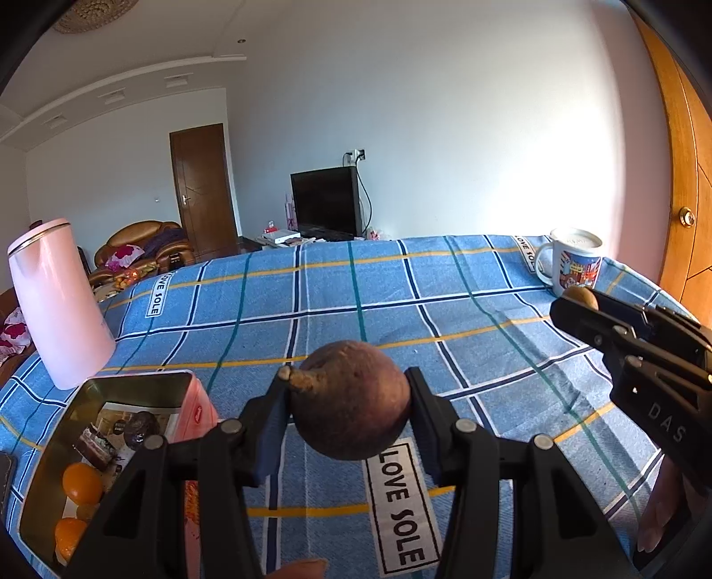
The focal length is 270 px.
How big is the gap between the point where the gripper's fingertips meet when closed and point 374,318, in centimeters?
19.6

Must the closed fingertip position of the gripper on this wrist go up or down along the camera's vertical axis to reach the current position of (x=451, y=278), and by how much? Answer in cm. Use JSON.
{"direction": "up", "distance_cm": 7.2}

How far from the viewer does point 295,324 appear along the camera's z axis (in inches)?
12.67

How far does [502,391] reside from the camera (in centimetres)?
19.7

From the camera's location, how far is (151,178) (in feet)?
9.426

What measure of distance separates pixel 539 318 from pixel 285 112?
8.647 feet

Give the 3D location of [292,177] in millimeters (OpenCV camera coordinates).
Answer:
(-443, -999, 1953)

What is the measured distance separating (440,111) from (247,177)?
3.000 meters

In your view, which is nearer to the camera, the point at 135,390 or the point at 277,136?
the point at 135,390

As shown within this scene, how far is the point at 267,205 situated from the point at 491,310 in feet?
10.262

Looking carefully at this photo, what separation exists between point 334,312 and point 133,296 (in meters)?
0.356

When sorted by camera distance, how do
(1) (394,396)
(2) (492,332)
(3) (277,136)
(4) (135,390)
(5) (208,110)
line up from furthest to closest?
(5) (208,110)
(3) (277,136)
(2) (492,332)
(4) (135,390)
(1) (394,396)

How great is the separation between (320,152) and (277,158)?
830 mm

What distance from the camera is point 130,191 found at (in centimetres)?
270.8

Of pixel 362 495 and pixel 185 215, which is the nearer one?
pixel 362 495

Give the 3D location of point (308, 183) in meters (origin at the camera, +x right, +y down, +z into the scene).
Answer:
(-0.290, -0.873, 1.818)

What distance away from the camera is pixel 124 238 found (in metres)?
2.583

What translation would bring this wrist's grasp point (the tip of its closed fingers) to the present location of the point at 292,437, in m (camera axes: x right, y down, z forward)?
(-0.041, 0.063, 0.051)

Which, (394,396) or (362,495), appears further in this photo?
(362,495)

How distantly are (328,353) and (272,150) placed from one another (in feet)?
9.737

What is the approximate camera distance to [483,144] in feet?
3.110

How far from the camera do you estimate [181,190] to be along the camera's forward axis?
328.9cm

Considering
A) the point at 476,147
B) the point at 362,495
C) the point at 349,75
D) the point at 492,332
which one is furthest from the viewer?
the point at 349,75

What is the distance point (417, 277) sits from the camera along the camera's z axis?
36.7 cm

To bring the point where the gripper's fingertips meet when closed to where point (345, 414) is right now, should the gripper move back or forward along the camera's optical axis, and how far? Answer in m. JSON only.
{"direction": "back", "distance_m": 0.046}

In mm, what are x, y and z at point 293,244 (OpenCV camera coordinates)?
(-408, -444, 1946)

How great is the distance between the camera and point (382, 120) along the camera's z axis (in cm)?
131.1
